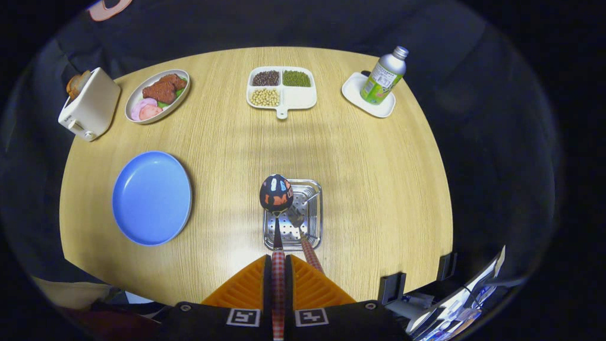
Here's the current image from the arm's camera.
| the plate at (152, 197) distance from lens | 29.9 centimetres |
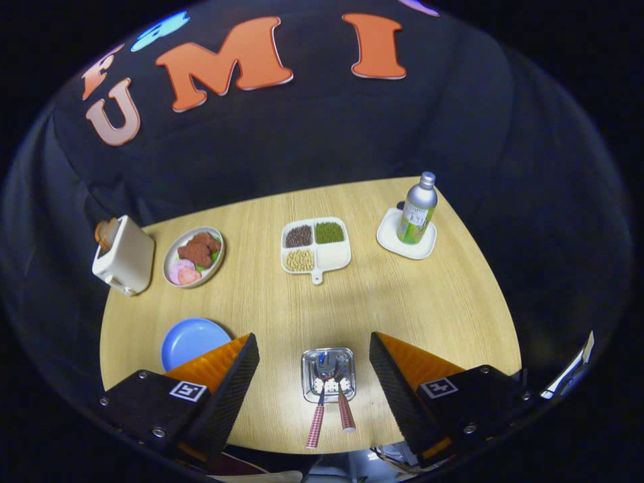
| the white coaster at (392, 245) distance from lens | 48.4 centimetres |
